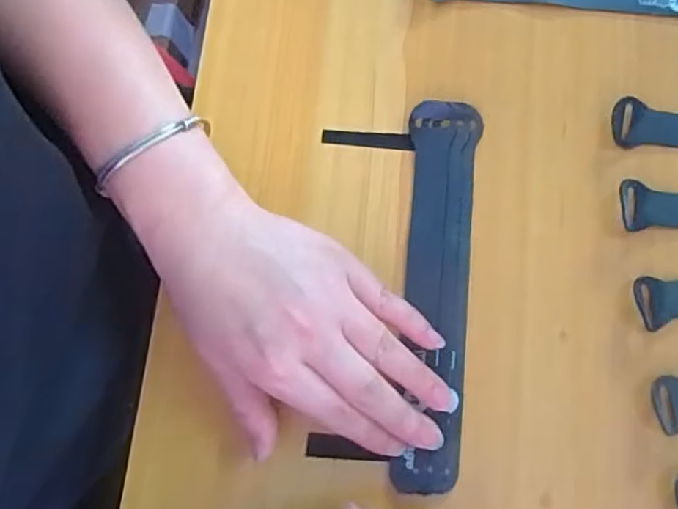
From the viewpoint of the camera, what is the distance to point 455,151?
316 millimetres

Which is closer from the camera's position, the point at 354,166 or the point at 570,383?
the point at 570,383

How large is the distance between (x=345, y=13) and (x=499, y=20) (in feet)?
0.299

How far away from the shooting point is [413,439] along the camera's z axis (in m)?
0.290

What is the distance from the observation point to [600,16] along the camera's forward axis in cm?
32.2

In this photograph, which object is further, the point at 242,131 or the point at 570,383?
the point at 242,131

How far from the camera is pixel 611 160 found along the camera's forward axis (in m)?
0.311

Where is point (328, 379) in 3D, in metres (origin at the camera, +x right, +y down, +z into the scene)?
(-0.003, 0.055, 0.273)

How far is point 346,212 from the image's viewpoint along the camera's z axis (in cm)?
32.9

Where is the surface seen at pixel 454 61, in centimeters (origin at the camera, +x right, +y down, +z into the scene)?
(6.6, -11.2, 32.7)

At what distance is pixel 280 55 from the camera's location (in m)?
0.344

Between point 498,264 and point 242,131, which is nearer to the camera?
point 498,264

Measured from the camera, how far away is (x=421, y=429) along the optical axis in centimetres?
28.9

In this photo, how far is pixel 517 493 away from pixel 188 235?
0.200 meters

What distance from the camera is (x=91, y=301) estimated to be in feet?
1.016

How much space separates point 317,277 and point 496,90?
151 millimetres

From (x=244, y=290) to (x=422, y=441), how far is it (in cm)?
11.1

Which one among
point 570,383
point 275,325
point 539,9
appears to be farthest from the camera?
point 539,9

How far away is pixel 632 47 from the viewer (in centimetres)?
32.0

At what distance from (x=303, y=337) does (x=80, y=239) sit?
0.385 feet

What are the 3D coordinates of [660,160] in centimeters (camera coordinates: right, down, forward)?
(18.1, -5.2, 30.5)

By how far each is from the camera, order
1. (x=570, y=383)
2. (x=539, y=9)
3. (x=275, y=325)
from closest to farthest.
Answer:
(x=275, y=325) < (x=570, y=383) < (x=539, y=9)

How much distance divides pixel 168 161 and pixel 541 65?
0.209 meters
